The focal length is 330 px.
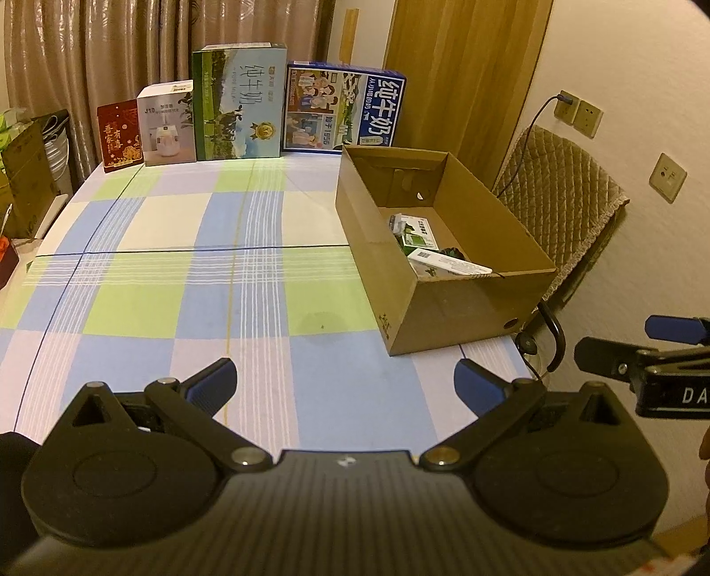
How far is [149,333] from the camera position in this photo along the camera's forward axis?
0.371 meters

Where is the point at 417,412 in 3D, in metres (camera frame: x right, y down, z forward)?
(0.081, 0.149, 0.351)

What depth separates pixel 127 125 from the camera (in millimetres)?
583

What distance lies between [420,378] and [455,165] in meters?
0.400

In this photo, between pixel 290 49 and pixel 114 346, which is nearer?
pixel 114 346

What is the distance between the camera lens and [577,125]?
69.2 centimetres

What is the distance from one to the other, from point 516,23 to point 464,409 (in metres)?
1.037

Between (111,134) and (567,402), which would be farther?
(111,134)

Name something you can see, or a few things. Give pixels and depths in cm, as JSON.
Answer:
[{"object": "checked tablecloth-covered table", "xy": [186, 284], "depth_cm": 44.3}]

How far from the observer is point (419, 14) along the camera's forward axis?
63.4 cm

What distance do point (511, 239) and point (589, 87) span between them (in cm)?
65.7

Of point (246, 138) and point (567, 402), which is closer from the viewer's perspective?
point (567, 402)

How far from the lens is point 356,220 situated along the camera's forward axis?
19.14 inches

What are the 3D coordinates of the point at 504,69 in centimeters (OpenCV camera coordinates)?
(48.3, -65.0, 77.8)

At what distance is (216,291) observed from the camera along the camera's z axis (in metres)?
0.441

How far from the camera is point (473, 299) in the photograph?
35.6 centimetres

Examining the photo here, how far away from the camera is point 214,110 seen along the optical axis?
0.621 m

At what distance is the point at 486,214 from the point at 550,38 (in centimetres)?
79.0
